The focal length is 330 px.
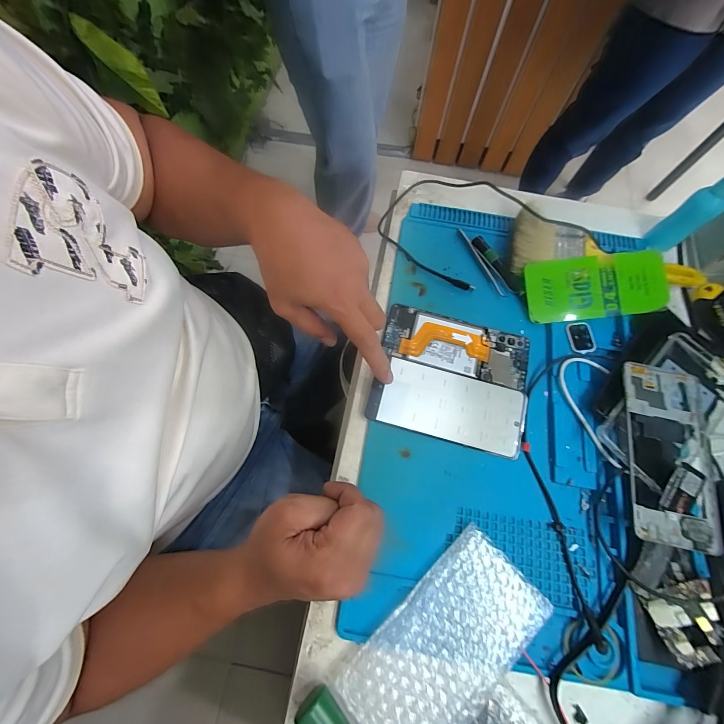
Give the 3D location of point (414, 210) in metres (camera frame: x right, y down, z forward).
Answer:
(0.070, -0.200, 0.436)

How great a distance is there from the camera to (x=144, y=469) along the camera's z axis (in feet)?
0.812

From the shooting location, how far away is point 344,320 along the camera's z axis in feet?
0.922

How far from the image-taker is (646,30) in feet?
2.337

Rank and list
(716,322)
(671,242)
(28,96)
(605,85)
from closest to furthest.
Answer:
(28,96) < (716,322) < (671,242) < (605,85)

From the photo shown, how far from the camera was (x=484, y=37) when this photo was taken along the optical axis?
3.859ft

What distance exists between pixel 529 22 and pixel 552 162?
0.482 metres

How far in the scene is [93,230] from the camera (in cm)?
21.2

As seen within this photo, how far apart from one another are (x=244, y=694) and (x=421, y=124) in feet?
6.843

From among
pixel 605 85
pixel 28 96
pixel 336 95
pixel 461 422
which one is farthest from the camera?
pixel 605 85

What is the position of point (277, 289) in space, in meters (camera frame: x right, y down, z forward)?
(-0.073, -0.062, 0.284)

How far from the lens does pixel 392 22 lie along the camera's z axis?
0.746 metres

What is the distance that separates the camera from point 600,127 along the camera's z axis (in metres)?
0.909

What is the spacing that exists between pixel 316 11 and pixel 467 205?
477 mm

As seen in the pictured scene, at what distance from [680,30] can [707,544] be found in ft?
3.342

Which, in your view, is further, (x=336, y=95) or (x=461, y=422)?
(x=336, y=95)

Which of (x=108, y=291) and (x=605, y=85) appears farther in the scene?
(x=605, y=85)

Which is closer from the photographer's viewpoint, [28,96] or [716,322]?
[28,96]

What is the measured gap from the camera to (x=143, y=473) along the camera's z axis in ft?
0.808

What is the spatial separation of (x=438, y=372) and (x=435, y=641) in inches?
9.13

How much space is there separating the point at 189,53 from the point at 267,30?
561 millimetres

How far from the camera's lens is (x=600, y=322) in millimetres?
377

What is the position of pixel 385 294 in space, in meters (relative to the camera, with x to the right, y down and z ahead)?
(0.028, -0.081, 0.395)
